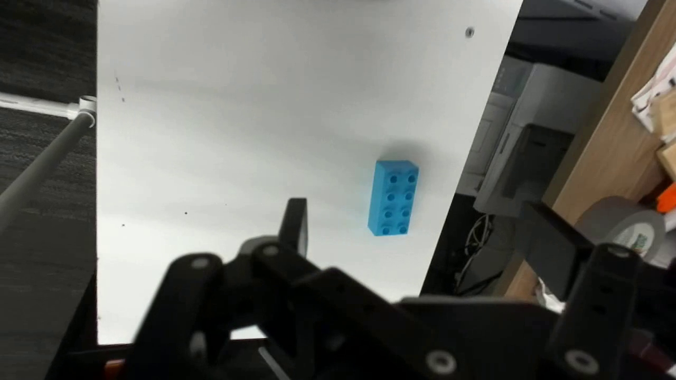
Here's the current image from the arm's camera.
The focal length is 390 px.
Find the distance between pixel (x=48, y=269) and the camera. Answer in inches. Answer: The camera sees pixel (x=48, y=269) at a depth of 42.5 in.
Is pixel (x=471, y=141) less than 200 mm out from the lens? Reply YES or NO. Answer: NO
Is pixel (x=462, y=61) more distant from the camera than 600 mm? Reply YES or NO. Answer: NO
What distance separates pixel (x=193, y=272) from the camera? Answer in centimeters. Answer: Seen from the camera, pixel (x=193, y=272) lies at a depth of 10.2 cm.
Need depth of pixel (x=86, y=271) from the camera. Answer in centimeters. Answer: Measured from the camera, pixel (x=86, y=271) is 111.0 cm away.
